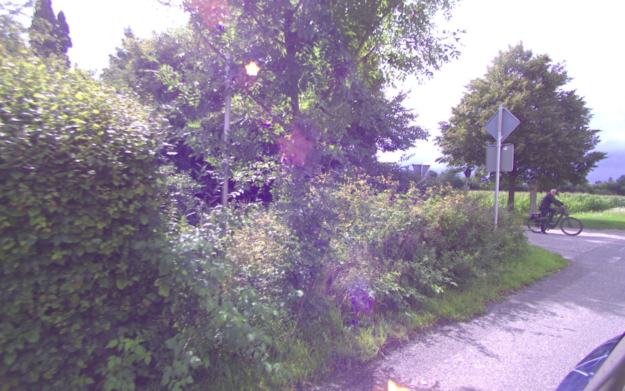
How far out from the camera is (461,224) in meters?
6.40

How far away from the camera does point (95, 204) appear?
7.53 ft

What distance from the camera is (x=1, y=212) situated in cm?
197

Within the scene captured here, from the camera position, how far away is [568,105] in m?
20.3

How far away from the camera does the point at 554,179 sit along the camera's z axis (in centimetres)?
2283

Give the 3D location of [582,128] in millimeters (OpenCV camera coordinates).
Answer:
(14736, -3509, 19944)

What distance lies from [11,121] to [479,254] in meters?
7.13

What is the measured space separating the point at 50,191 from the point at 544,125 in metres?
22.9

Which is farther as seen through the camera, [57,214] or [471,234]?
[471,234]

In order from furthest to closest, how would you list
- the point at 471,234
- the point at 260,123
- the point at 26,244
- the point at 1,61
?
1. the point at 471,234
2. the point at 260,123
3. the point at 1,61
4. the point at 26,244

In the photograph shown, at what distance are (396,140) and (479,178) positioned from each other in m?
14.0

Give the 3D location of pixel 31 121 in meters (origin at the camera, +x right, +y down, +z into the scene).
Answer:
(-1.81, -0.46, 2.21)

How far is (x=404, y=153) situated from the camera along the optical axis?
1102 cm

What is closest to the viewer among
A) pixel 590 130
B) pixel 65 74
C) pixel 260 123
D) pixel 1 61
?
pixel 1 61

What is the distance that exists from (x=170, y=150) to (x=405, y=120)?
11.5m

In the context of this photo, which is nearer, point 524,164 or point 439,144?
point 524,164

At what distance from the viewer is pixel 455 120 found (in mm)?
22704

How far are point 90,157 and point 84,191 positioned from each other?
0.71 ft

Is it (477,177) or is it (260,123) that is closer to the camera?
(260,123)

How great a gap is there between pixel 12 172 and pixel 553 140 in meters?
22.3

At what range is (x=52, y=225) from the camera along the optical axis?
7.02ft

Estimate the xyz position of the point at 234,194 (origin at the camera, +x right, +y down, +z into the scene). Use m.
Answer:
(-0.93, -0.01, 4.15)

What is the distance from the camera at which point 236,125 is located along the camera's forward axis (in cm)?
351
